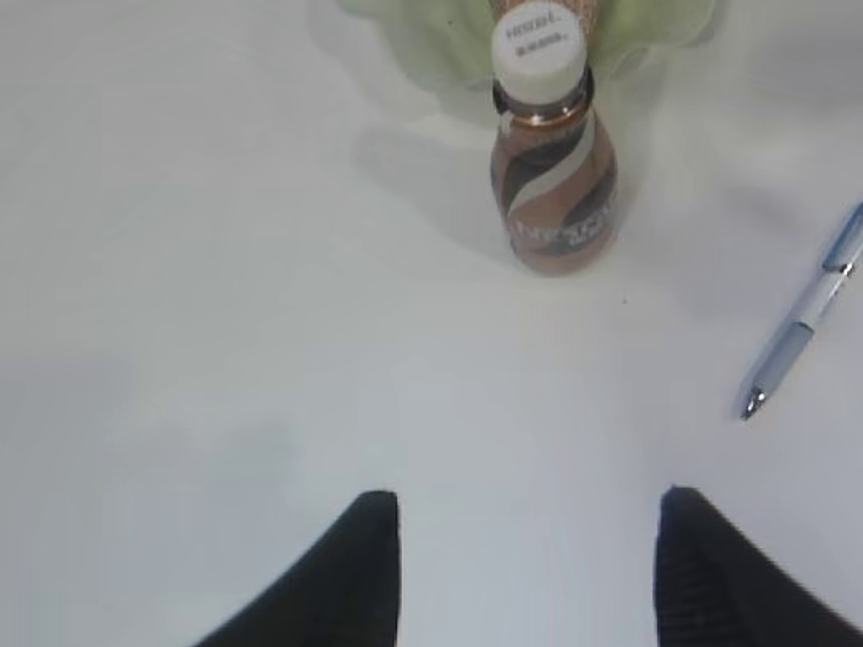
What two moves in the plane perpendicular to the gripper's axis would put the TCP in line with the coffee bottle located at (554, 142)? 0.5 inches right / 1.4 inches up.
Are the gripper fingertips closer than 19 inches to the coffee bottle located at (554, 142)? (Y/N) Y.
